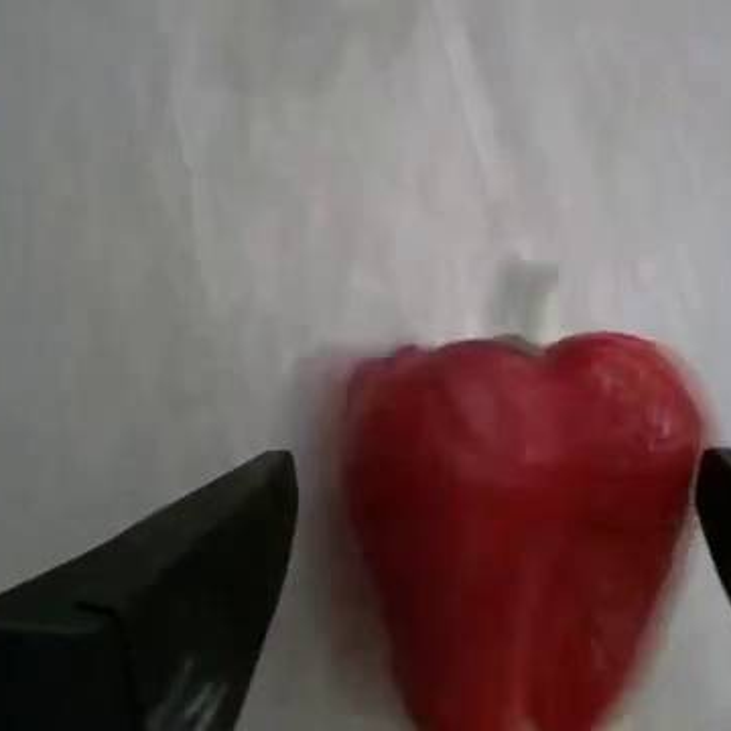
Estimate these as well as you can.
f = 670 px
### Where does the red bell pepper at (520, 516) sit laterally compared with the fingertips (cm)?
right: 0.4

